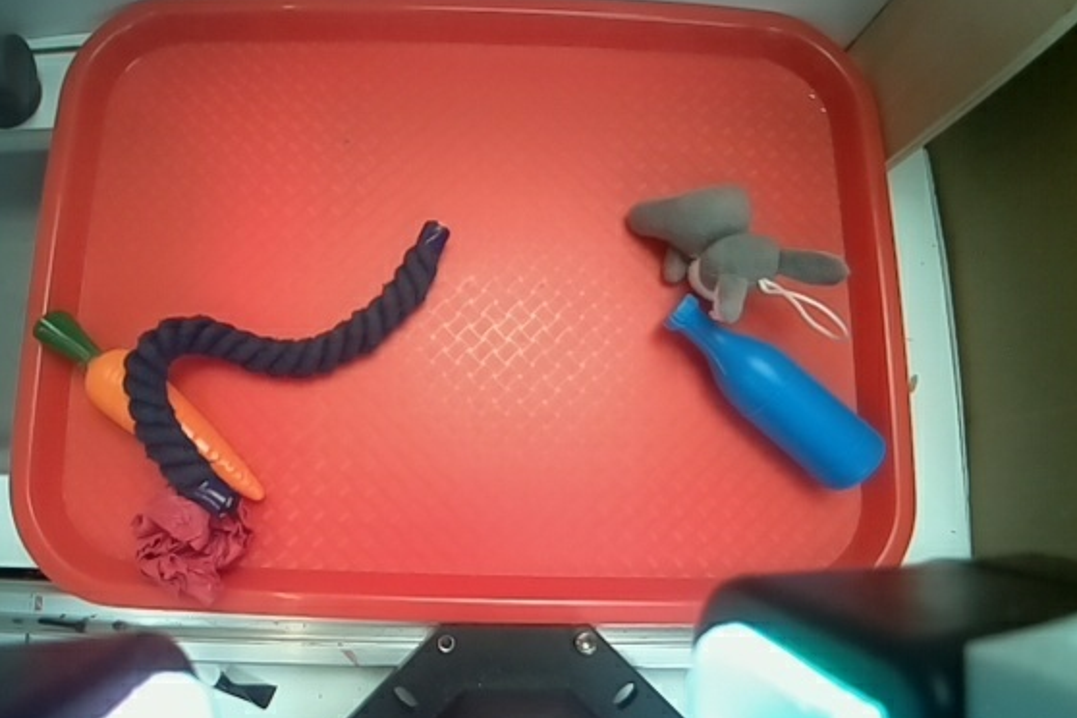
Is it false or true that the orange carrot lies on the side of the grey plush toy opposite the left?
Options: true | false
-> false
Sorting the grey plush toy and the light blue bottle at (815, 429) by pixel row counted from the top, largest first, which ends up first in the list: the light blue bottle at (815, 429) or the grey plush toy?
Options: the light blue bottle | the grey plush toy
-> the light blue bottle
Suppose something hits the grey plush toy on the side next to the orange carrot. Does the grey plush toy move right or left in the image?
Options: right | left
-> right
If the light blue bottle at (815, 429) gets towed away from the middle of the image, which side goes last, left or right?
Options: right | left
-> left
If the photo is trimmed a little at a time from the top, which of the light blue bottle at (815, 429) or the grey plush toy gets cut off first?
Options: the light blue bottle | the grey plush toy
-> the grey plush toy
